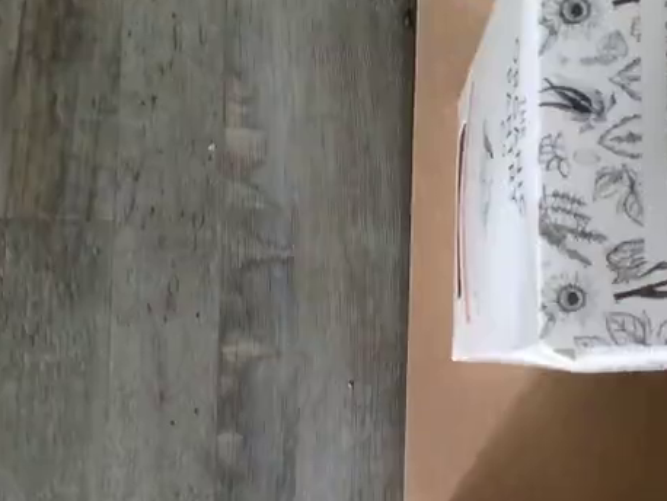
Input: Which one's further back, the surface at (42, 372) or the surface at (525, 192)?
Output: surface at (42, 372)
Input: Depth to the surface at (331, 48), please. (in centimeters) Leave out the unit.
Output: 47.8
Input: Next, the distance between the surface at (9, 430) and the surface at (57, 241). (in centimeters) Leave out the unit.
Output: 9.7
